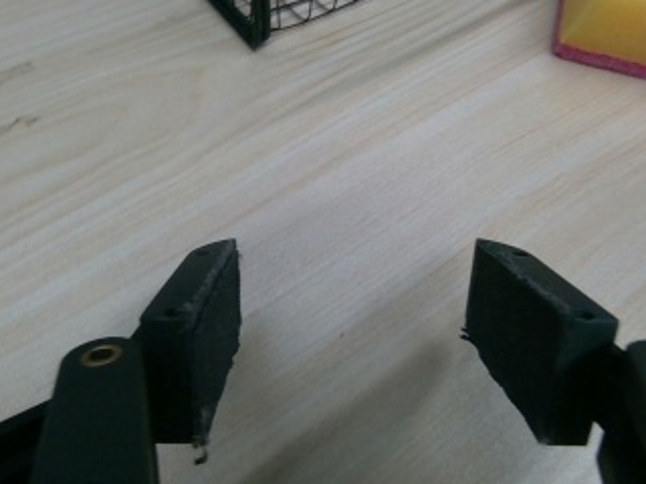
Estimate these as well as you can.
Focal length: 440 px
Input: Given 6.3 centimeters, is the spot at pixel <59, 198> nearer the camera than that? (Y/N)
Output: N
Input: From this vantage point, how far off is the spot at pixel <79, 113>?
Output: 14.9 centimeters
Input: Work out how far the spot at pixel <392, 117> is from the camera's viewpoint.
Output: 15.4 centimeters
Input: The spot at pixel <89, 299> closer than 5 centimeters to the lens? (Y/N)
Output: N
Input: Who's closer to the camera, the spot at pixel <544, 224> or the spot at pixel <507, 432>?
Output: the spot at pixel <507, 432>
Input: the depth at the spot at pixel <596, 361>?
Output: 6.8 centimeters
